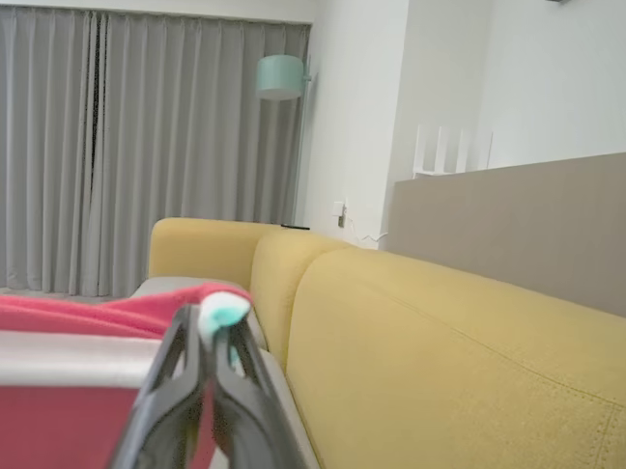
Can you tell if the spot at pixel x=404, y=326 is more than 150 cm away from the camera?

Nope.

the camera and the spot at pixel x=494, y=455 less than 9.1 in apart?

Nope.

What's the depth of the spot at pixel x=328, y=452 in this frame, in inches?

Around 33.3 in.

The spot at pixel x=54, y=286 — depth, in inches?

Around 123.2 in.

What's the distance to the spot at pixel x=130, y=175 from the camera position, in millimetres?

Around 3259 mm.

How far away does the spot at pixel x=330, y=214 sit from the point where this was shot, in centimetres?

Around 238.0 cm.

